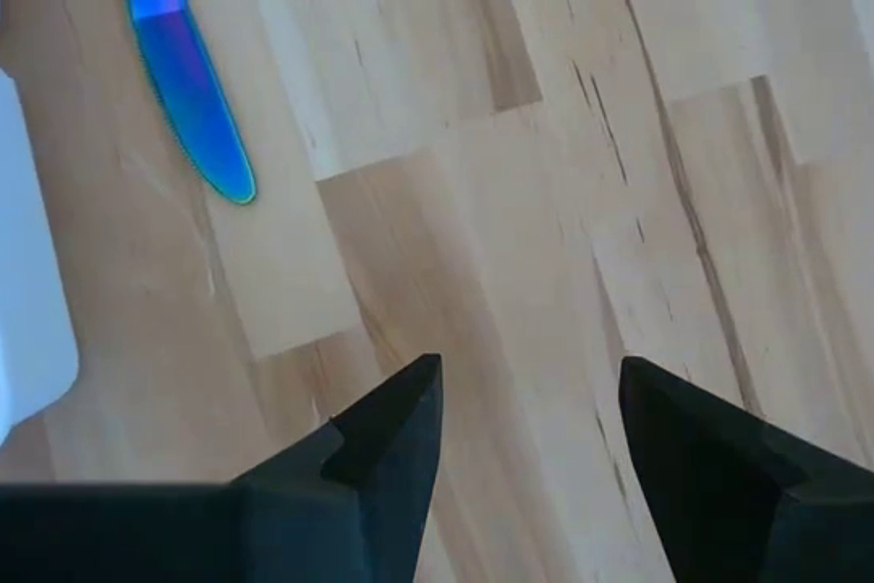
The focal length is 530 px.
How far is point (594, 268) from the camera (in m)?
0.192
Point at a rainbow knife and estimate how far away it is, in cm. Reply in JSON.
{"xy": [173, 54], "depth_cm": 17.5}
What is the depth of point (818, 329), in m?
0.200
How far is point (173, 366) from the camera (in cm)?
17.7
